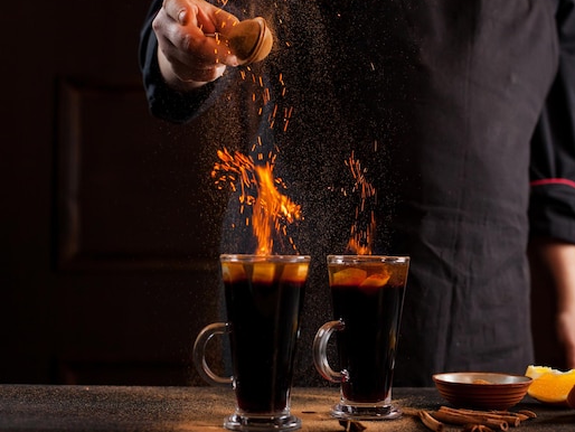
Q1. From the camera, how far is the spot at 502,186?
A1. 1.75 m

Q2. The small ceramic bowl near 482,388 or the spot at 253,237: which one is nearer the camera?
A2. the small ceramic bowl near 482,388

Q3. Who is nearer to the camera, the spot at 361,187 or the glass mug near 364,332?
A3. the glass mug near 364,332

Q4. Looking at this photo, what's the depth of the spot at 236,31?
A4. 1.49 m

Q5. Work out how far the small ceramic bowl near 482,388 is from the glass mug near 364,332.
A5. 0.12 m

